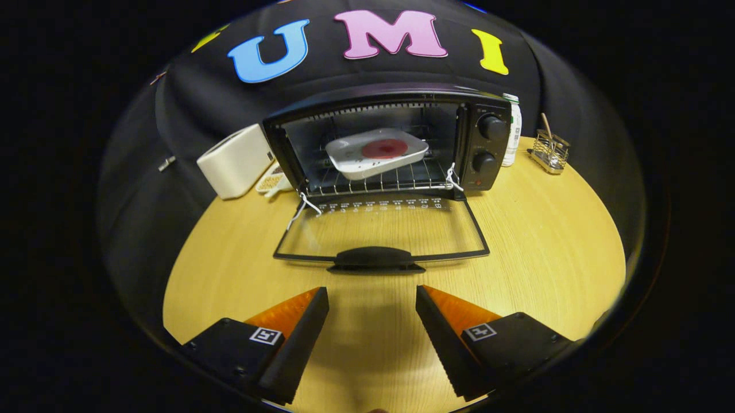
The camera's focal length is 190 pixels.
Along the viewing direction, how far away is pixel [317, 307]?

~115 mm

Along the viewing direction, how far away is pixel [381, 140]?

~300 mm

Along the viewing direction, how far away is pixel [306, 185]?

~280 mm

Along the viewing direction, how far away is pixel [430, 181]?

~252 mm

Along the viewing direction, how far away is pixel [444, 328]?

~78 mm

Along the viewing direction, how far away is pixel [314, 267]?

~239 mm

